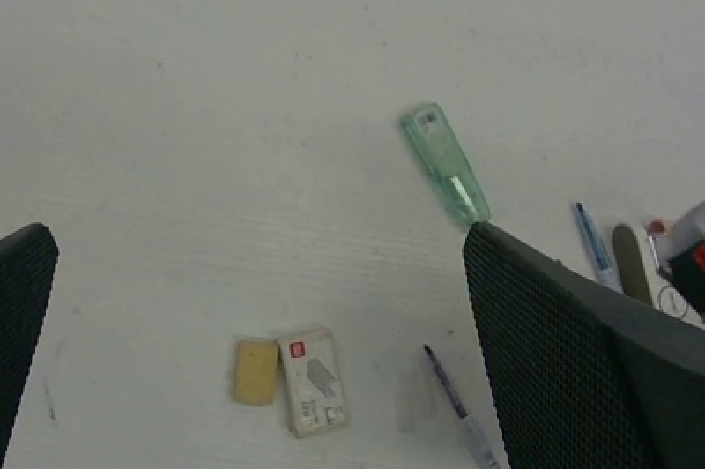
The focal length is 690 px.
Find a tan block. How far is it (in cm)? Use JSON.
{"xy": [256, 371], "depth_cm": 37.9}
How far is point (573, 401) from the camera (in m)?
0.098
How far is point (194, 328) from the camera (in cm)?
39.1
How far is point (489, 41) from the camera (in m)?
0.469
